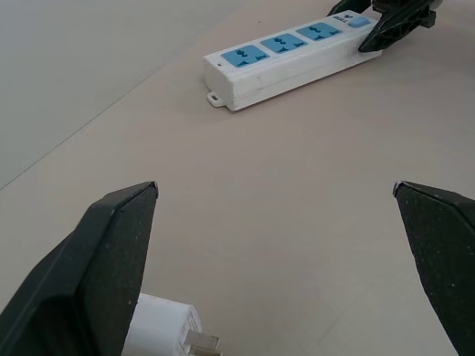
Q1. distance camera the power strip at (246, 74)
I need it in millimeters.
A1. About 293 mm.

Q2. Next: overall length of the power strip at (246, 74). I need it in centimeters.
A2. About 14.9 cm.

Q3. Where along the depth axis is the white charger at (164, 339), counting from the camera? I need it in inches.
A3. About 6.1 in.

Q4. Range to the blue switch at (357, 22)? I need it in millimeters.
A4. About 340 mm.

